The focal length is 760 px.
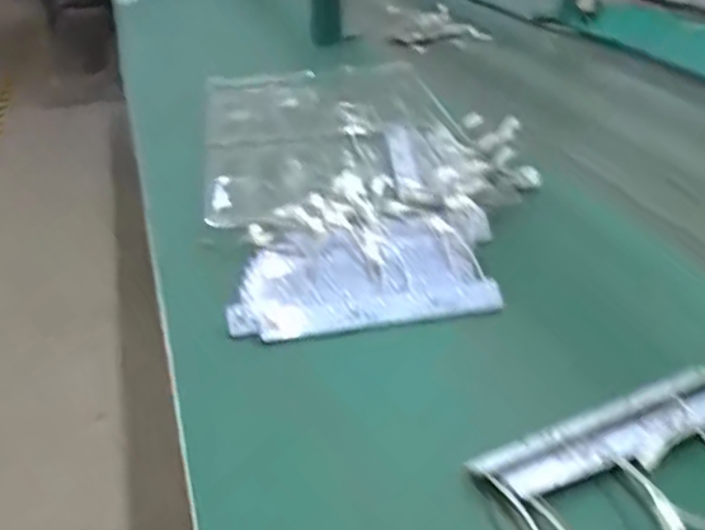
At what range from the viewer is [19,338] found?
5.830 feet

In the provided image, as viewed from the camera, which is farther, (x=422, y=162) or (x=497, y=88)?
(x=497, y=88)

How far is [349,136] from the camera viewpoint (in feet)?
3.037

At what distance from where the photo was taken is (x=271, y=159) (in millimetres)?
903

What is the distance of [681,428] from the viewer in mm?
482

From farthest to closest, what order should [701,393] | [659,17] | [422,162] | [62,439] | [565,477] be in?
[62,439] > [659,17] > [422,162] > [701,393] > [565,477]

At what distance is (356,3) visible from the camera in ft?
4.637

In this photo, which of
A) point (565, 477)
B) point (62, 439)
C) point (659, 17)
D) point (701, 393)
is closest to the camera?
point (565, 477)

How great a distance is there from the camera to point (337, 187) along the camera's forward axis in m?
0.745

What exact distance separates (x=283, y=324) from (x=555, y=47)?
3.558 ft

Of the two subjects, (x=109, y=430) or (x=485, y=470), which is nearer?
(x=485, y=470)

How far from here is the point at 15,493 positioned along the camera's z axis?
1.540m

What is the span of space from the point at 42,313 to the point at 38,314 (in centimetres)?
1.0

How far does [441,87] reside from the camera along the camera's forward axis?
4.890ft

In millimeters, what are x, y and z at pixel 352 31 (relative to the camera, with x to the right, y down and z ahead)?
(0, -444, 1438)

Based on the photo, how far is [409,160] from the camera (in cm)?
82.2

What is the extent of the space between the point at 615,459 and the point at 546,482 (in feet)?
0.150

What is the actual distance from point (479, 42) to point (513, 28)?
3.18 inches

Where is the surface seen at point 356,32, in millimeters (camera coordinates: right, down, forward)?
(7, -444, 1446)

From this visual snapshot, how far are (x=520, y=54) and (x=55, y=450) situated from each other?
4.125ft

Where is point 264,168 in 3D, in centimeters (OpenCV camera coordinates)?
(-10.2, -11.2, 88.3)

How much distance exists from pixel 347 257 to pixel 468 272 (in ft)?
0.339

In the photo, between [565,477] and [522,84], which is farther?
[522,84]
